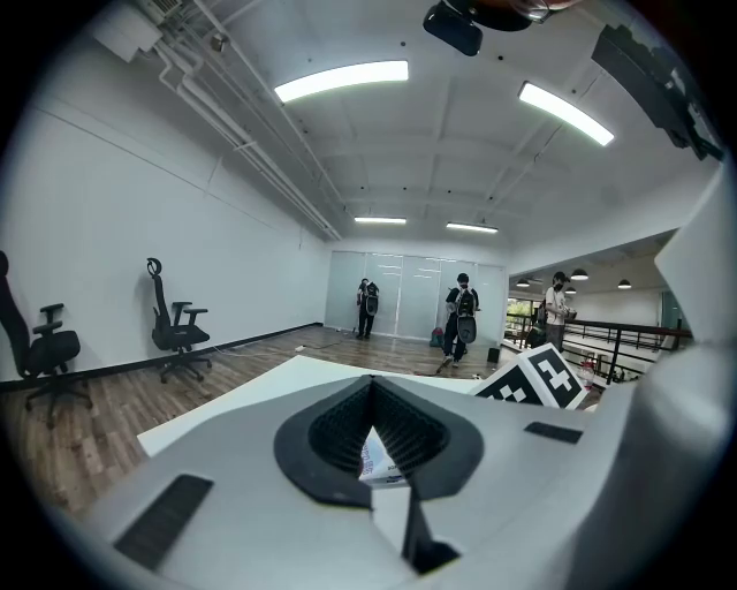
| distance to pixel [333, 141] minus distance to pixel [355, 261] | -245 centimetres. |
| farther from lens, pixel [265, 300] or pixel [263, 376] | Pixel [265, 300]. |
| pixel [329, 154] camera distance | 267 centimetres. |
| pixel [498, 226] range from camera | 415 centimetres. |
